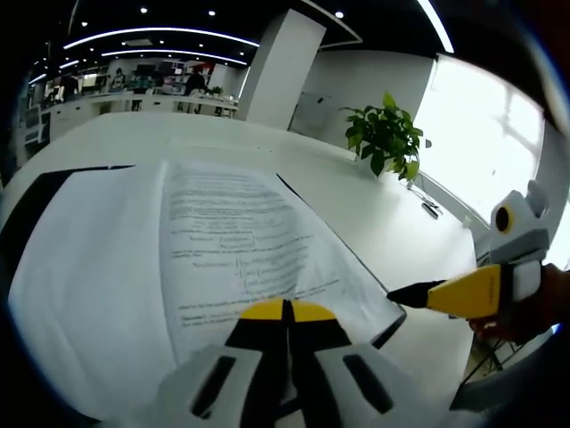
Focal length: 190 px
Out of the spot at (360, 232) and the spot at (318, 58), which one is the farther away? The spot at (318, 58) sits farther back.
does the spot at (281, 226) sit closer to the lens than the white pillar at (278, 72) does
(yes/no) yes
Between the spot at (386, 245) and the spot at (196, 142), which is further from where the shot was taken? That's the spot at (196, 142).
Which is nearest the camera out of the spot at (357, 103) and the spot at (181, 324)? That's the spot at (181, 324).
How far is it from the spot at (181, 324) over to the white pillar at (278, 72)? That's roughly 297.1 cm.
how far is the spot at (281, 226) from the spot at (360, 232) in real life 14.1 cm or so.
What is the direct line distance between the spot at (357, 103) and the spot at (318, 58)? approx 178.2 cm
